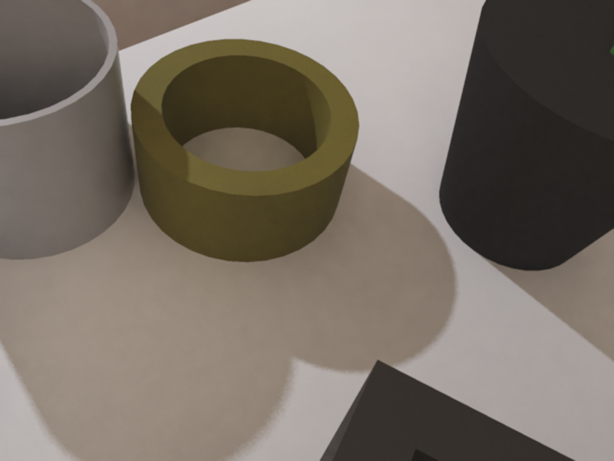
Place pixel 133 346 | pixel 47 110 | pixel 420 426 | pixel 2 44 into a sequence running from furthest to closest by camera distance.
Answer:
pixel 2 44, pixel 133 346, pixel 47 110, pixel 420 426

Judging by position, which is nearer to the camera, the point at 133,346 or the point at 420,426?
the point at 420,426

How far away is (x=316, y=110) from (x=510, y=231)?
109mm

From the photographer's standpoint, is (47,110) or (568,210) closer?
(47,110)

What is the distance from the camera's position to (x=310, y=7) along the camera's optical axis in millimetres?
402

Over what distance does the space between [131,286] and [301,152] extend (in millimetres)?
117

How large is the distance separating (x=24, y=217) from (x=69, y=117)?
0.165 feet

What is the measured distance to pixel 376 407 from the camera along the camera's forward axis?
112 millimetres

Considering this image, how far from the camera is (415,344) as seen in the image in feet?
0.844

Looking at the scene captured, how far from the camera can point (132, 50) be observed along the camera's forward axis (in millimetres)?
348

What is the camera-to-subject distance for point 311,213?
25.9 centimetres

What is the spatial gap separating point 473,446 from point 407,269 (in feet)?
0.569

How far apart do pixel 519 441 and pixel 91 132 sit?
184mm

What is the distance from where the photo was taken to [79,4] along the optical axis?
244 millimetres

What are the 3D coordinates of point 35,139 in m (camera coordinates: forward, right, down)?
(0.205, -0.096, -0.032)

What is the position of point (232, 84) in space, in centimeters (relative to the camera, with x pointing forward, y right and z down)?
(29.7, -3.8, -7.5)

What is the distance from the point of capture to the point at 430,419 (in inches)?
4.40

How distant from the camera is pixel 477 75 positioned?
238 mm

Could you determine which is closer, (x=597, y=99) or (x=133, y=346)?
(x=597, y=99)

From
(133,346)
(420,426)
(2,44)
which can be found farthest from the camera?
(2,44)

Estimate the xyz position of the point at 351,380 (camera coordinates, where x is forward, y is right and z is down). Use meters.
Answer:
(0.243, 0.019, 0.063)

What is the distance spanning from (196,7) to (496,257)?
47.1 cm

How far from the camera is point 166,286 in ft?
0.841
